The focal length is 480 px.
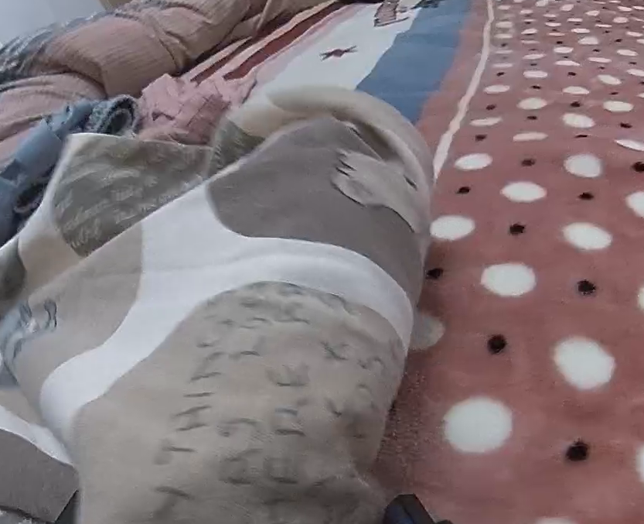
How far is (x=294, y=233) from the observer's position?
4.96 inches

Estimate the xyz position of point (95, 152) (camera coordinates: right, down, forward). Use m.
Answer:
(-0.106, -0.058, 0.210)

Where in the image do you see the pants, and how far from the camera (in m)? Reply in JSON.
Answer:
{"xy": [222, 330], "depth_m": 0.104}

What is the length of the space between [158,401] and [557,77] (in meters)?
0.364

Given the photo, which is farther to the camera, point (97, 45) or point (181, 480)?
point (97, 45)

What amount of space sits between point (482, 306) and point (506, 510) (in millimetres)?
73

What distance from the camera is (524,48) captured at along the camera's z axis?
15.61 inches

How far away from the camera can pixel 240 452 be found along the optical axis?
7.8cm

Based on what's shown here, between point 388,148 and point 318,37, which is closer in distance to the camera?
point 388,148

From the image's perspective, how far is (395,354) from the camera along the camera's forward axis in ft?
0.361

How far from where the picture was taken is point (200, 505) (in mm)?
71

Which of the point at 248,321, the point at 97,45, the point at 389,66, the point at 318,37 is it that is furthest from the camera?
the point at 97,45

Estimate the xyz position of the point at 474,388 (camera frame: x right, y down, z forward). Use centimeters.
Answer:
(4.7, 3.6, 13.5)

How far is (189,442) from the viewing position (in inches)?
3.10

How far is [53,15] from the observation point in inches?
73.04

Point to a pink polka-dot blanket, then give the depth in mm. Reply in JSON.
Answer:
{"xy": [638, 314], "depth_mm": 134}

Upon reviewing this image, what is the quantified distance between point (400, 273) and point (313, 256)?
0.024 m

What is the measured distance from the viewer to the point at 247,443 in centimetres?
7.9
